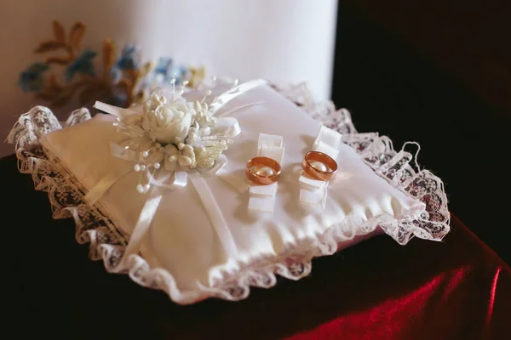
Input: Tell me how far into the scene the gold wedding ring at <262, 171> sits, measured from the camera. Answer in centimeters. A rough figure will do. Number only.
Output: 48
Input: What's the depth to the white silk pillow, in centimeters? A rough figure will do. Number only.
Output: 45
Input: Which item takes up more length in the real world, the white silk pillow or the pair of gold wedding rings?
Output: white silk pillow
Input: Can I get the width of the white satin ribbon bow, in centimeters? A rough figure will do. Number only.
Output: 12
